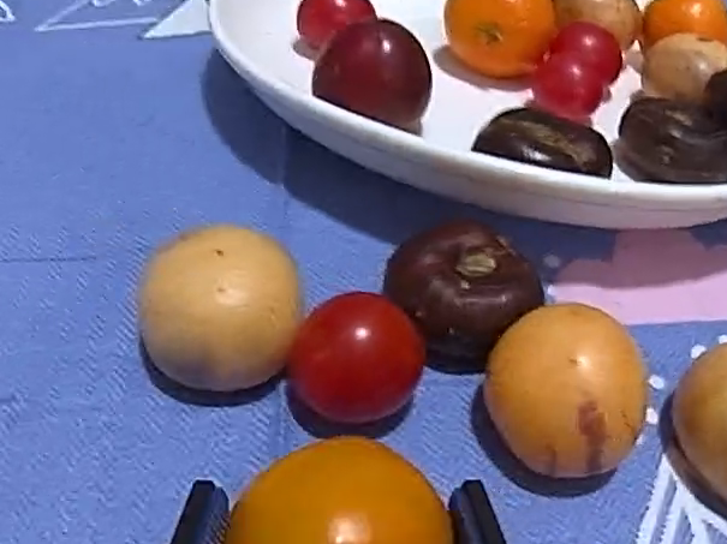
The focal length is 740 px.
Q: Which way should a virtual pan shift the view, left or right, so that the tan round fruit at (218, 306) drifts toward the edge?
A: Right.
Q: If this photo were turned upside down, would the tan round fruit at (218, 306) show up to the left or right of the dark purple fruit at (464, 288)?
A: Right.
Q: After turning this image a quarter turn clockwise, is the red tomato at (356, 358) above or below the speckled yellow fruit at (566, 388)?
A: Above.
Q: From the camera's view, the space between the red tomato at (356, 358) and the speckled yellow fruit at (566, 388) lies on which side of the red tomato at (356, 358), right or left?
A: Right.
